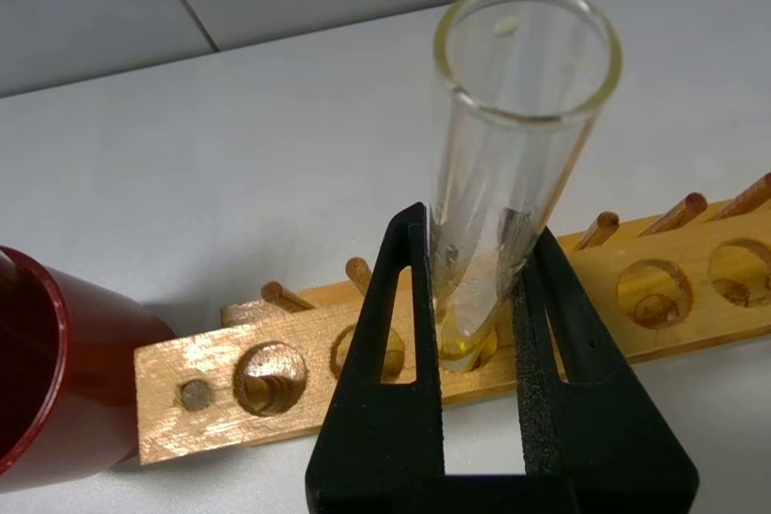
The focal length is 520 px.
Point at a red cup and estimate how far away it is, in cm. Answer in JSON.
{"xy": [23, 399], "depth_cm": 20.8}
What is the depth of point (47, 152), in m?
0.302
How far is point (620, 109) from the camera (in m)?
0.279
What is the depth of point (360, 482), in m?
0.068
